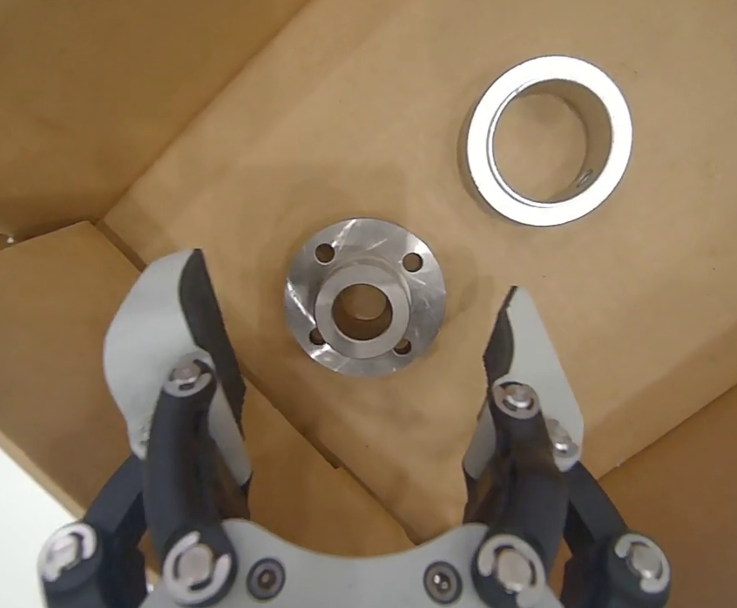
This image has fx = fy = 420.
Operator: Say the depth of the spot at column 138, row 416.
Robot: 8.0cm
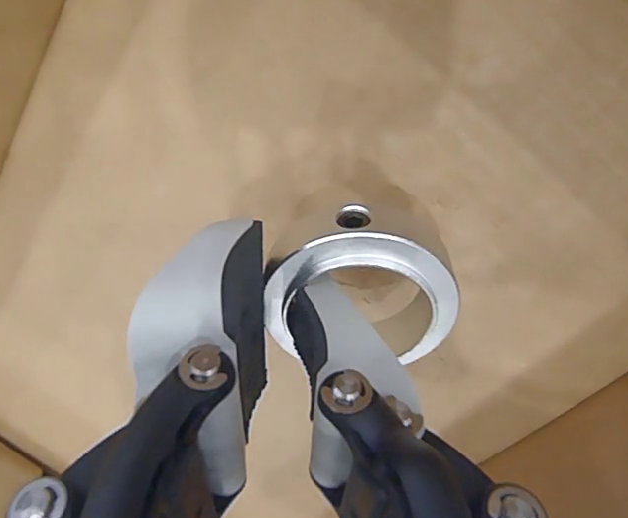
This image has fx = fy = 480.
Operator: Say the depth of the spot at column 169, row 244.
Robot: 15.8cm
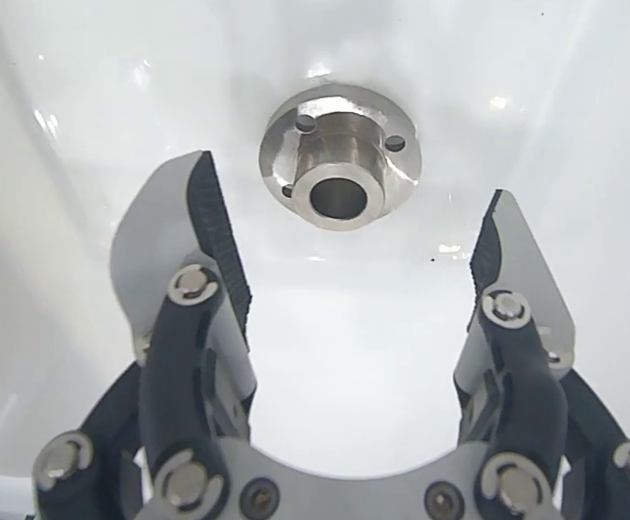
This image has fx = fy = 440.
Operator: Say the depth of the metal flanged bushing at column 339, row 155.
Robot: 12.9cm
